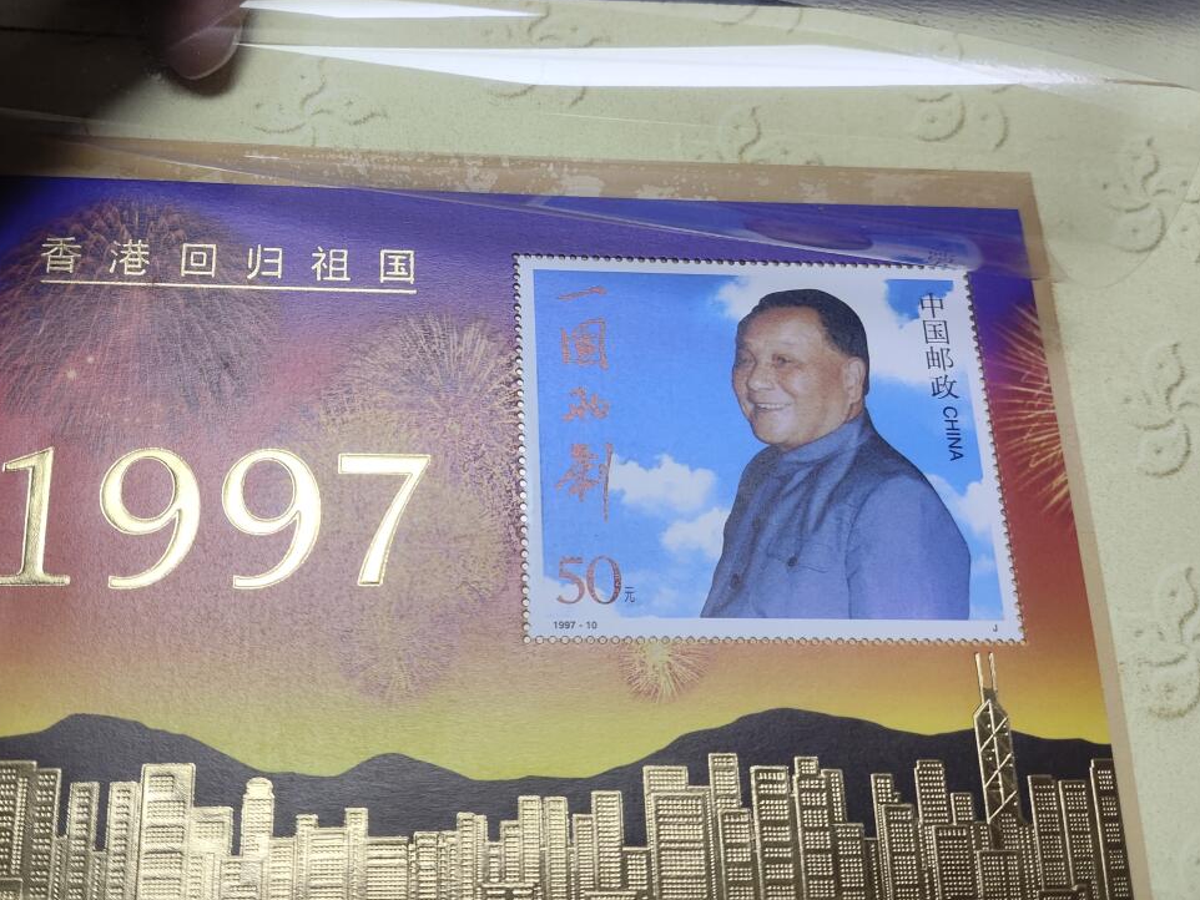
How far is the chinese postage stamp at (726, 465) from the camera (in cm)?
15.8
